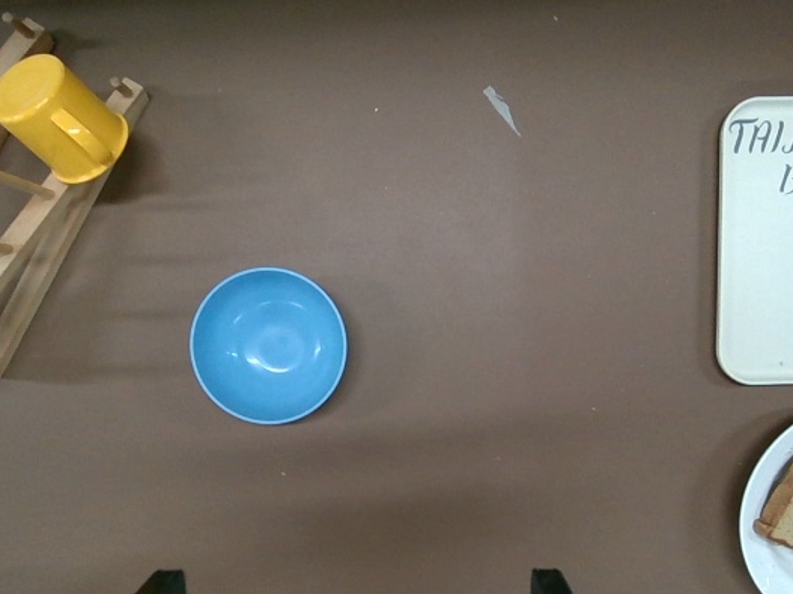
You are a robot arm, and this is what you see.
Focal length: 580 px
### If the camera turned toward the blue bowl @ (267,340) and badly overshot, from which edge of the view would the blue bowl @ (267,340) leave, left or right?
Right.

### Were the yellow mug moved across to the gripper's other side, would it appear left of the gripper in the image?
No.

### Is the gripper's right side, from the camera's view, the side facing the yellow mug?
No.

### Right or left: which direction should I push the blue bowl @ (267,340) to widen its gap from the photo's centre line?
Left.

